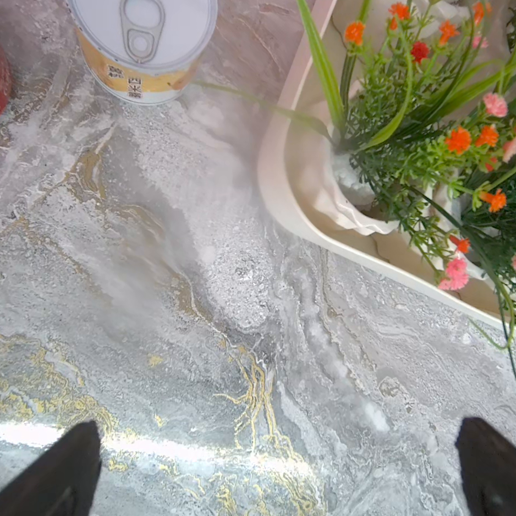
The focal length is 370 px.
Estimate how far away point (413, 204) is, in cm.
19.3
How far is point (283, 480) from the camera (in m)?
0.286
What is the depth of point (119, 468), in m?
0.243
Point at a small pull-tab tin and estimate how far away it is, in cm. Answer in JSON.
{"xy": [140, 34], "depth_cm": 19.0}
